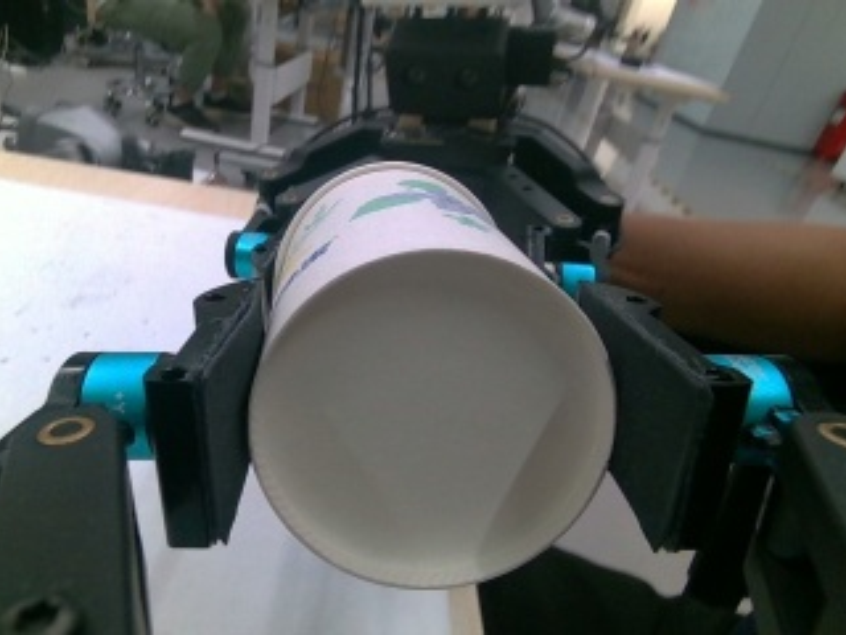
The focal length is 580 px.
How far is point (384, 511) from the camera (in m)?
0.087
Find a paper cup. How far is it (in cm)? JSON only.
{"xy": [432, 392], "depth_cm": 8.2}
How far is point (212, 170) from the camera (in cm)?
228.9
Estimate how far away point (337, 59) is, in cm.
313.9
